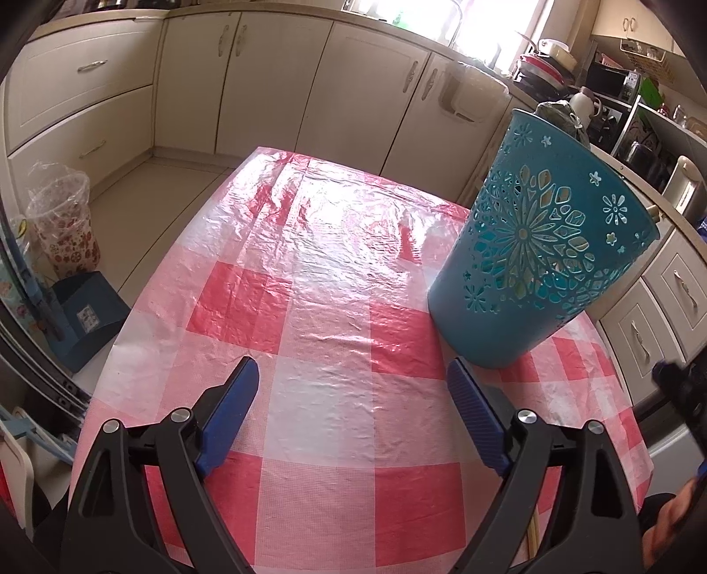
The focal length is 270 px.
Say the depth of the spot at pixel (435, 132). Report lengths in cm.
90.2
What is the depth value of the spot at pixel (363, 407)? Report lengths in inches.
5.4
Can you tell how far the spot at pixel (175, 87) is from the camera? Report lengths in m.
0.735
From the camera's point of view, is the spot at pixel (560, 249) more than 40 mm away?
Yes.
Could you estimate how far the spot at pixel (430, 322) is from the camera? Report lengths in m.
0.197
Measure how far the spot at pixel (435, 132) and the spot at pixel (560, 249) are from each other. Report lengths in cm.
101.2
